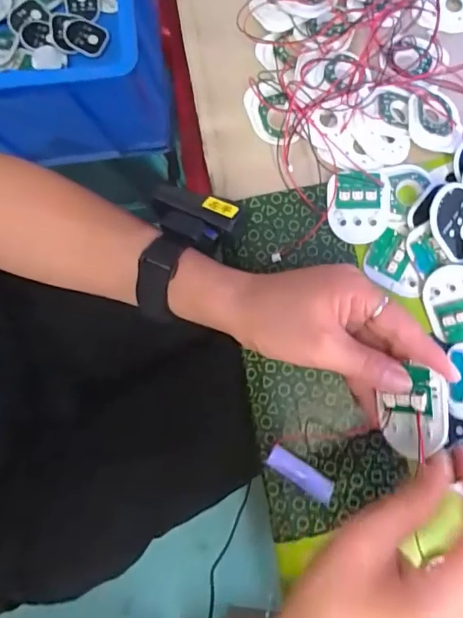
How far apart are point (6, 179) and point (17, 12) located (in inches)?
21.48

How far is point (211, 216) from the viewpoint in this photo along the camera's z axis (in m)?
0.354

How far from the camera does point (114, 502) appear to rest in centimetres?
50.7

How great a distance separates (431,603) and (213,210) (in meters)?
0.256

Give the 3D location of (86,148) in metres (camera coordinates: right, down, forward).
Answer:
(-0.190, -0.229, 0.670)

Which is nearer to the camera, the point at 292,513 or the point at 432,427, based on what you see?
the point at 432,427

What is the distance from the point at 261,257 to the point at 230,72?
0.537 feet

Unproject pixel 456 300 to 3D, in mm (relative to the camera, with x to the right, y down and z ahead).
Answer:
(169, -11, 346)

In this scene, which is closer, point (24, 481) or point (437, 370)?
point (437, 370)

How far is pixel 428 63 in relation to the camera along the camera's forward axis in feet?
1.213

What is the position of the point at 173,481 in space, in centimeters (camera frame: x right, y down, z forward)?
(-4.5, 14.7, 51.3)

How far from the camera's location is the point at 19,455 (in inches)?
19.11

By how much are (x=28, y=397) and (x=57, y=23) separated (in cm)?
57.5

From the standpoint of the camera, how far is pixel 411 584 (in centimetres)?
25.3

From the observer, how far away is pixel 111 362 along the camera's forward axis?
0.517 meters

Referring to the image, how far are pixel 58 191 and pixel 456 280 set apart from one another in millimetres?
299

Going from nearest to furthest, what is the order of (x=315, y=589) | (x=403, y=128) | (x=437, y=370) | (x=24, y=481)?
1. (x=315, y=589)
2. (x=437, y=370)
3. (x=403, y=128)
4. (x=24, y=481)

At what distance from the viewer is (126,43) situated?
0.462 meters

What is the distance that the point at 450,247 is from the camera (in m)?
0.338

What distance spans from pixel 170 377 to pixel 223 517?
63.5 cm

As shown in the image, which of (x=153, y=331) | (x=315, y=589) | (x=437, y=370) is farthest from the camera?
(x=153, y=331)

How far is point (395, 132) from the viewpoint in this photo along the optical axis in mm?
358

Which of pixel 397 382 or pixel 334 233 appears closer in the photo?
pixel 397 382
